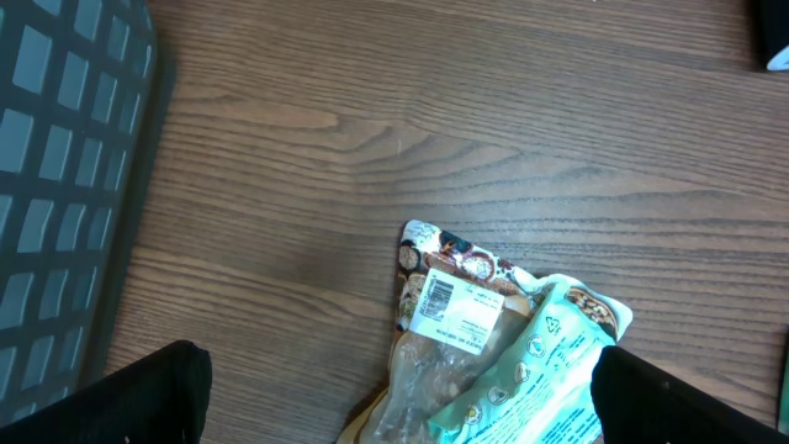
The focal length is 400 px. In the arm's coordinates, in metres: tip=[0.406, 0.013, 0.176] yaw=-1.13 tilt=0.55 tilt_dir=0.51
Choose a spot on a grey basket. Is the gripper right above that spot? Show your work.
Grey basket: at (78, 43)
Spot straight below the gripper: (404, 301)
Offset right in the picture: about -0.156 m
Offset up in the picture: about 0.126 m
Picture right, in the arm's axes = (cos(yaw), sin(yaw)) = (cos(-1.13), sin(-1.13)) = (0.427, -0.904)
Picture up, in the arm's axes = (-sin(yaw), cos(yaw)) = (0.904, 0.427)
Move = offset right * picture right + offset up * picture up = -0.156 * (0.427, -0.904) + 0.126 * (0.904, 0.427) = (0.047, 0.195) m
Target = tip + move = (0.406, 0.013) + (0.047, 0.195) = (0.453, 0.208) m
Distance to move = sqrt(0.047^2 + 0.195^2) = 0.201 m
Lined up (within 0.02 m)? 0.201 >= 0.02, so no
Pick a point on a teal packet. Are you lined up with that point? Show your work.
Teal packet: at (524, 405)
Spot straight below the gripper: (404, 301)
Offset right in the picture: about 0.067 m
Offset up in the picture: about -0.054 m
Picture right, in the arm's axes = (cos(yaw), sin(yaw)) = (cos(-1.13), sin(-1.13)) = (0.427, -0.904)
Picture up, in the arm's axes = (-sin(yaw), cos(yaw)) = (0.904, 0.427)
Move = offset right * picture right + offset up * picture up = 0.067 * (0.427, -0.904) + (-0.054) * (0.904, 0.427) = (-0.020, -0.084) m
Target = tip + move = (0.406, 0.013) + (-0.020, -0.084) = (0.386, -0.071) m
Distance to move = sqrt((-0.020)^2 + (-0.084)^2) = 0.086 m
Lined up (within 0.02 m)? 0.086 >= 0.02, so no
